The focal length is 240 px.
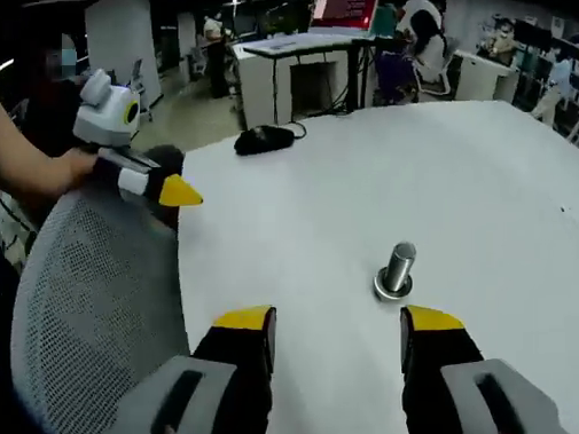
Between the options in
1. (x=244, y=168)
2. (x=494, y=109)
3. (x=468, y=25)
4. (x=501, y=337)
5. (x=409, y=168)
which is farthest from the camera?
(x=468, y=25)

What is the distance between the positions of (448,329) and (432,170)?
1.158ft

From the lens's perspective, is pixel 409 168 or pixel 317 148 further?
pixel 317 148

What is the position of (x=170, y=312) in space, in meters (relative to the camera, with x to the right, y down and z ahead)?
(-0.145, 0.112, 0.247)

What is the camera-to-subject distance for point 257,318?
10.0 centimetres

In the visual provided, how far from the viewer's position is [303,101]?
2305 millimetres

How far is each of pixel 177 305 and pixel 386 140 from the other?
45.4cm

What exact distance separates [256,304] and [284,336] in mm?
46

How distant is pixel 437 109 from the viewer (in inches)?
21.57

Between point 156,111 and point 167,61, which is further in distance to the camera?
point 167,61

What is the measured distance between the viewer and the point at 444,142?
0.414m

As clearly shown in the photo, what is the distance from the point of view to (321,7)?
1.884 feet

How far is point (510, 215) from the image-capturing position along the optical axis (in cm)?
25.3

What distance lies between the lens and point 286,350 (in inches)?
7.72

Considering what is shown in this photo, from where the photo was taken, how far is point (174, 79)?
465.5cm

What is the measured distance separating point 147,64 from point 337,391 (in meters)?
5.341

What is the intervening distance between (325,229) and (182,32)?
19.257ft

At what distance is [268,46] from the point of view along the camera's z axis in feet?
1.710

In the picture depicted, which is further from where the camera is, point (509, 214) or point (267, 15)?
point (267, 15)

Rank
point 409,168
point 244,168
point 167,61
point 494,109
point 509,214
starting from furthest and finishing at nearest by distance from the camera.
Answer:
1. point 167,61
2. point 494,109
3. point 244,168
4. point 409,168
5. point 509,214

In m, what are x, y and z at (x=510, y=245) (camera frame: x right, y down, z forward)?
(0.288, 0.045, 0.220)

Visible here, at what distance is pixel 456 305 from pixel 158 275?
33.9 cm

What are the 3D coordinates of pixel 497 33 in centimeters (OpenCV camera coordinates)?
(333.2, -311.5, 198.8)
